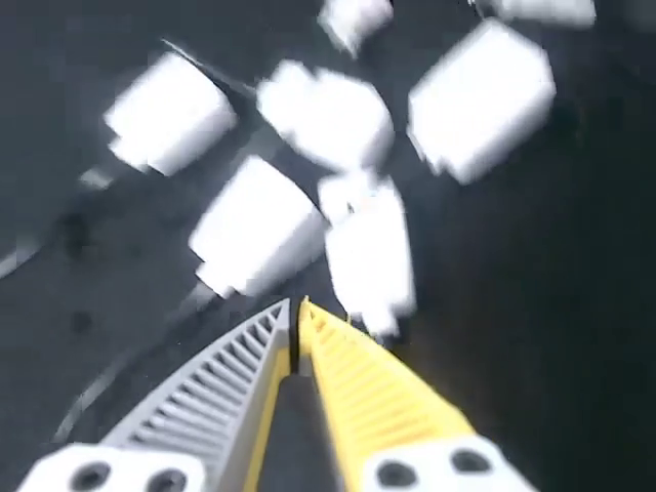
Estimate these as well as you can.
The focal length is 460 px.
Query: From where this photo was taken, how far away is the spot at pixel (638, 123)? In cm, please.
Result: 18.7 cm
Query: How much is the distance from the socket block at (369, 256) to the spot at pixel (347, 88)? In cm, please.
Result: 7.9 cm
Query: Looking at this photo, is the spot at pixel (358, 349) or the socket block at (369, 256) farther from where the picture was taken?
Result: The socket block at (369, 256)
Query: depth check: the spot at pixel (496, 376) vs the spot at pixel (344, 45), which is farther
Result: The spot at pixel (344, 45)
